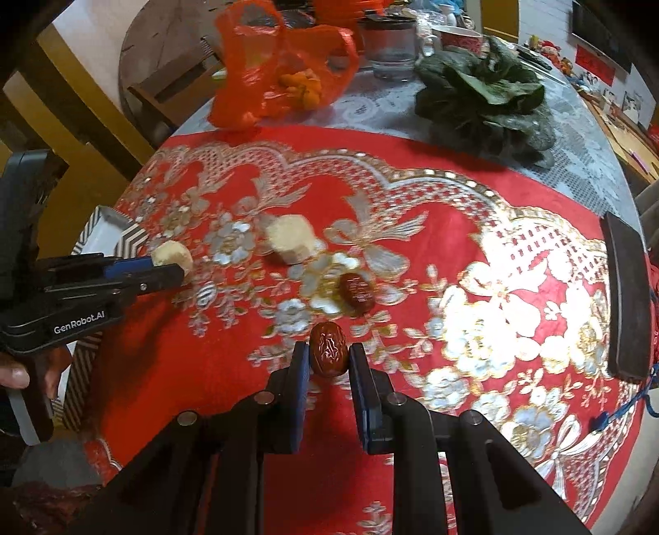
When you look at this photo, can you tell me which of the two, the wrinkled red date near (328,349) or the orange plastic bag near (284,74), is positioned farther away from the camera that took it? The orange plastic bag
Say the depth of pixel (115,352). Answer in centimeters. Roughly 21 centimeters
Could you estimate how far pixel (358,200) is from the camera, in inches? Roughly 8 inches
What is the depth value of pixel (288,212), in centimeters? Roughly 21 centimeters
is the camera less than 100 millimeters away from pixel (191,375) No
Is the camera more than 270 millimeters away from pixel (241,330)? No
